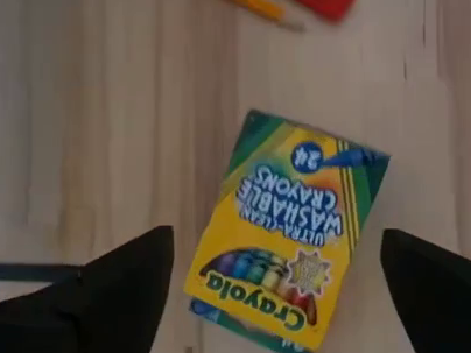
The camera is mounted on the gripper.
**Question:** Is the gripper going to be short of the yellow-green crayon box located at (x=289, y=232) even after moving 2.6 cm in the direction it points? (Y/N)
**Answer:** Y

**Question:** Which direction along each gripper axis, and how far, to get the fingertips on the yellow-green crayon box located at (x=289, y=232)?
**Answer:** 0.8 cm to the right; 2.6 cm down; 6.1 cm forward

